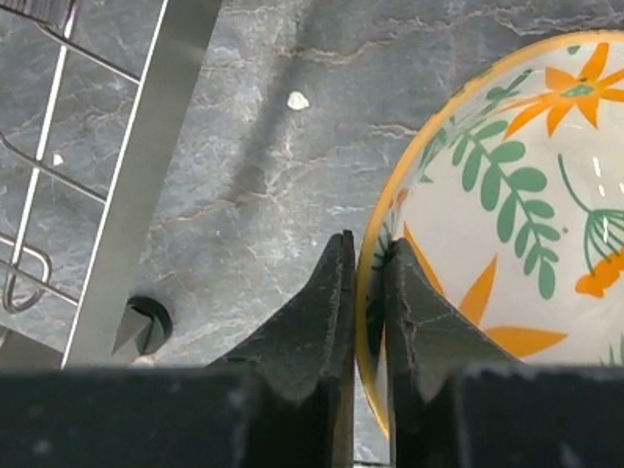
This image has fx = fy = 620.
point (x=356, y=101) camera range:
0.202 m
point (x=406, y=277) depth value:
0.115 m
point (x=238, y=14) z distance from camera:
0.201 m
point (x=423, y=292) distance from viewpoint:
0.107 m
